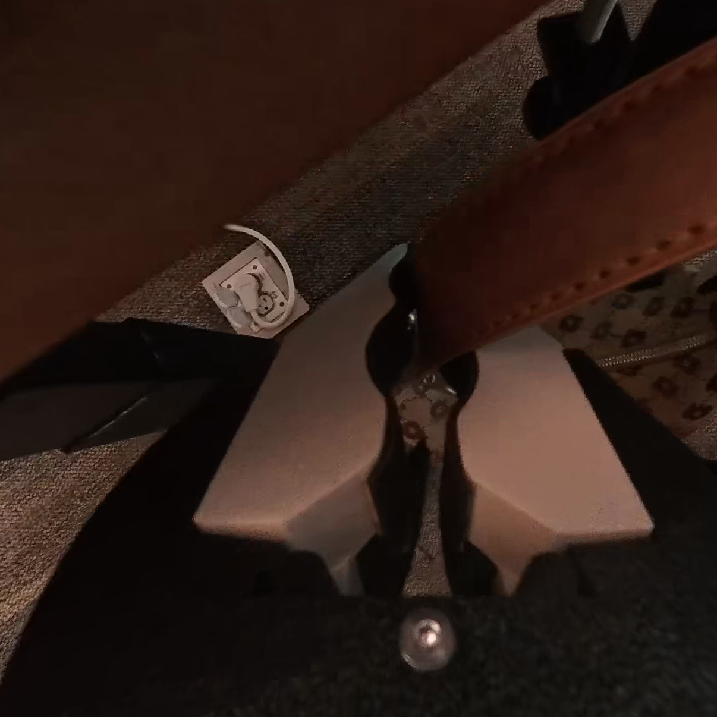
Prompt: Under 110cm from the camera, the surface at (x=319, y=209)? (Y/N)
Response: Y

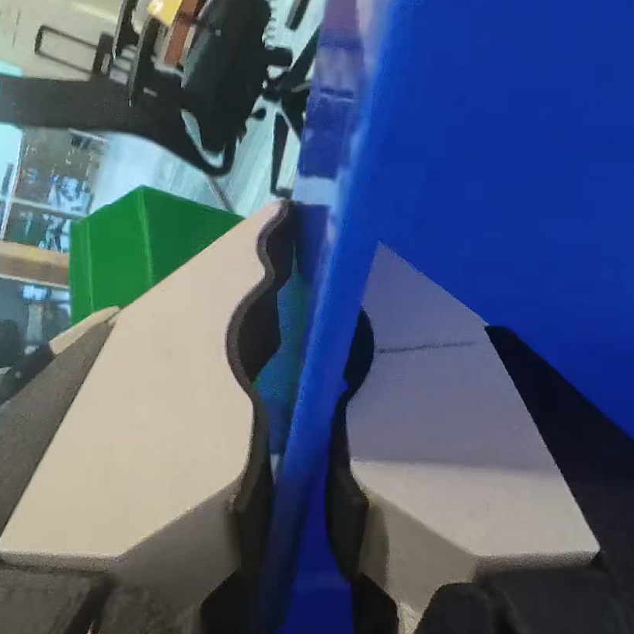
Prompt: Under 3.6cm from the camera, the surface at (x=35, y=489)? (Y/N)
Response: N

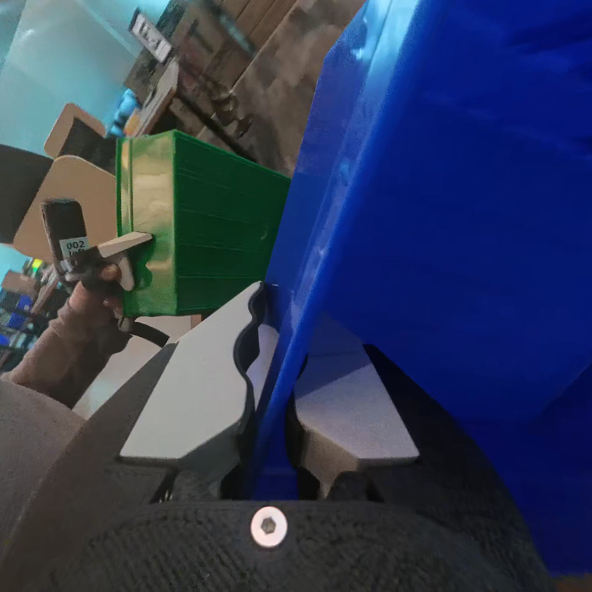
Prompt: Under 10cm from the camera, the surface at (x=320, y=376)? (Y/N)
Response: Y

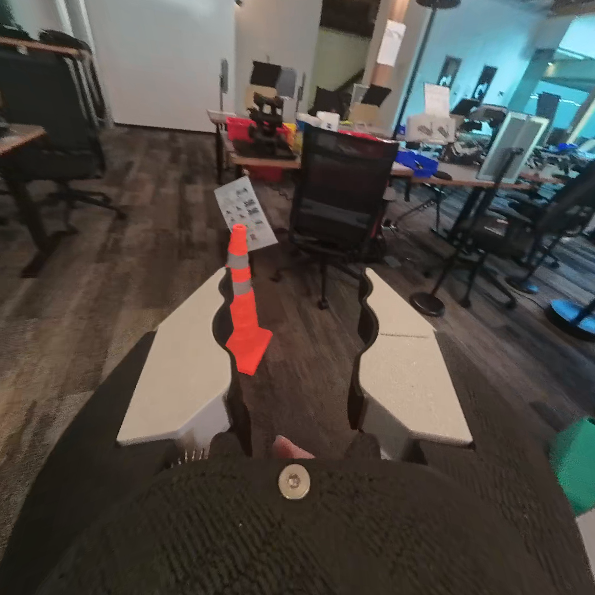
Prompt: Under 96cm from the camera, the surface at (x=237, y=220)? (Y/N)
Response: N

